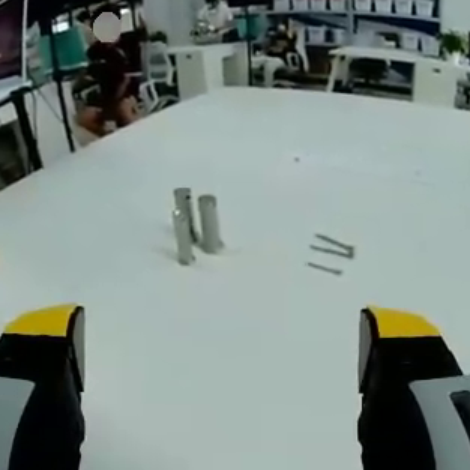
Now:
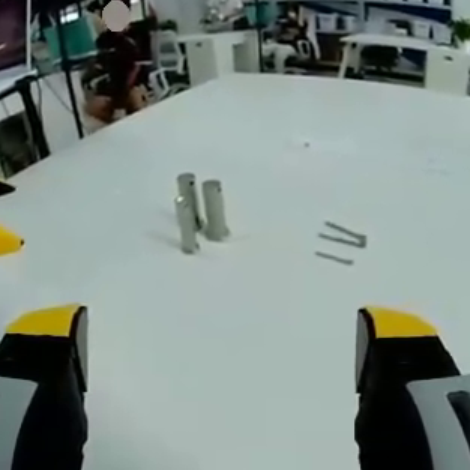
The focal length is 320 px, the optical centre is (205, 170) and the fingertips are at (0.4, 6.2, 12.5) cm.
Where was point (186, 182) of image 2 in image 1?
[183, 196]
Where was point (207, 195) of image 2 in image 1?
[203, 210]
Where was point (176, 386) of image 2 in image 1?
[173, 391]
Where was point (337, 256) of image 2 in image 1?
[327, 266]
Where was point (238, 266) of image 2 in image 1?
[232, 278]
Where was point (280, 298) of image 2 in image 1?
[273, 306]
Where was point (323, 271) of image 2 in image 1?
[314, 281]
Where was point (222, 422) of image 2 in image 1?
[220, 425]
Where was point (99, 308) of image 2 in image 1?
[96, 318]
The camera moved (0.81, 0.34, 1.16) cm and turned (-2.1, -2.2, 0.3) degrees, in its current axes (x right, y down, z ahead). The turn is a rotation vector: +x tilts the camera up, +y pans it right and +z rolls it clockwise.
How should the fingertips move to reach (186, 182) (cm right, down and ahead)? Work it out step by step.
In image 1: (183, 196)
Lens distortion: small
Without the rotation = (183, 196) rotated by (2.1, 2.2, -0.3) degrees = (195, 184)
Disparity in x = 195 − 186 = 9 px, too small to triangulate
Depth ≈ 33.6 cm
Right of the camera = (x − centre x) × depth ÷ focal length = (186 − 205) × 33.6 ÷ 320 = -2.0 cm
Down from the camera = (y − centre y) × depth ÷ focal length = (182 − 170) × 33.6 ÷ 320 = 1.3 cm
Offset = (right, down, depth) − fingertips = (-2.0, 1.3, 33.6) − (0.4, 6.2, 12.5) = (-2.4, -4.9, 21.1) cm
Between the fingers? no
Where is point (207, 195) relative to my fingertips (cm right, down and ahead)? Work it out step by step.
In image 1: (203, 210)
Lens distortion: small
Without the rotation = (203, 210) rotated by (2.1, 2.2, -0.3) degrees = (215, 198)
Disparity in x = 215 − 207 = 8 px, too small to triangulate
Depth ≈ 31.9 cm
Right of the camera = (x − centre x) × depth ÷ focal length = (207 − 205) × 31.9 ÷ 320 = 0.2 cm
Down from the camera = (y − centre y) × depth ÷ focal length = (195 − 170) × 31.9 ÷ 320 = 2.5 cm
Offset = (right, down, depth) − fingertips = (0.2, 2.5, 31.9) − (0.4, 6.2, 12.5) = (-0.2, -3.7, 19.4) cm
Between the fingers? no
